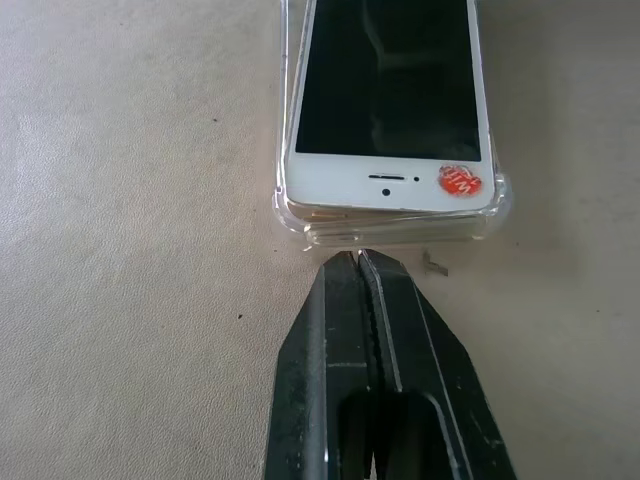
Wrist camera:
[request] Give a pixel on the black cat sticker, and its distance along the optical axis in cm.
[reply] No black cat sticker in view.
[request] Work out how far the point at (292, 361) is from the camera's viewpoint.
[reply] 6.2 cm.
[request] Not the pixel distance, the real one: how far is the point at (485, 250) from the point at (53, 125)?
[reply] 14.5 cm.
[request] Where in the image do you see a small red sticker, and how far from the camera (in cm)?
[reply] (460, 180), 10.2 cm
